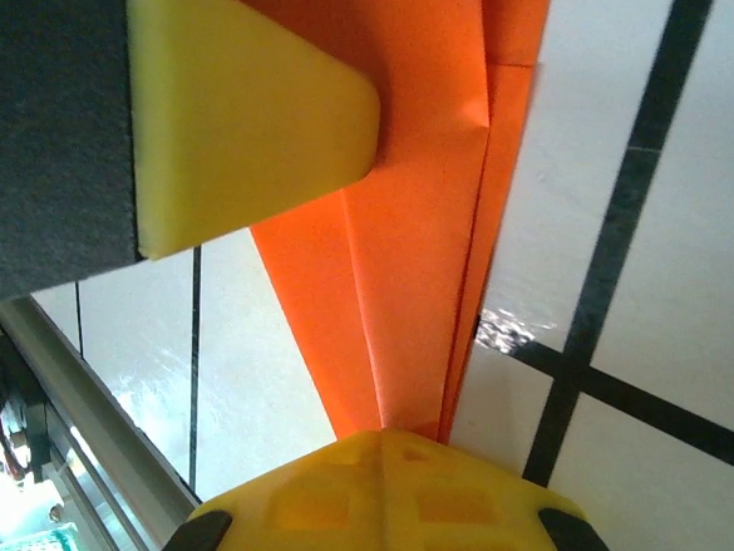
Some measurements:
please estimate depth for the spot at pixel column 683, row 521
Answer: 61 millimeters
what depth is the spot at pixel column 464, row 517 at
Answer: 71 millimeters
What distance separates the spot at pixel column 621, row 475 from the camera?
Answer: 65 millimeters
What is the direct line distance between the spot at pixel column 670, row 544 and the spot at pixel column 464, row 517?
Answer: 26 millimeters
